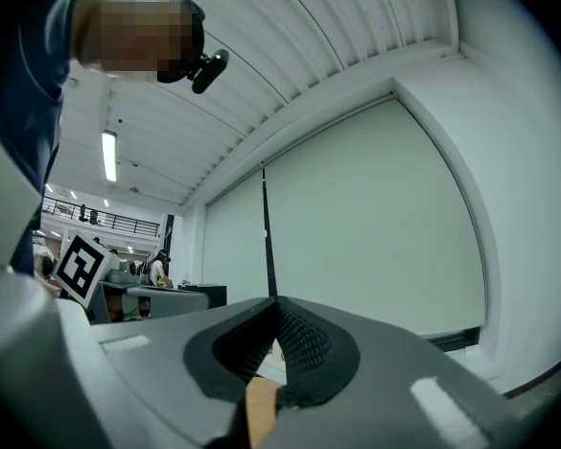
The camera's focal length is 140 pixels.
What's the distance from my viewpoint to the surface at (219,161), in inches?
86 inches

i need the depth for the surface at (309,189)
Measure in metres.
1.35 metres

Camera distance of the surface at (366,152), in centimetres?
103 centimetres

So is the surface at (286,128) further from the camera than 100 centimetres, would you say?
yes

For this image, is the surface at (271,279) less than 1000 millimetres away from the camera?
no

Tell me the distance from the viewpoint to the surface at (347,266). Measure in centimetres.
101 centimetres

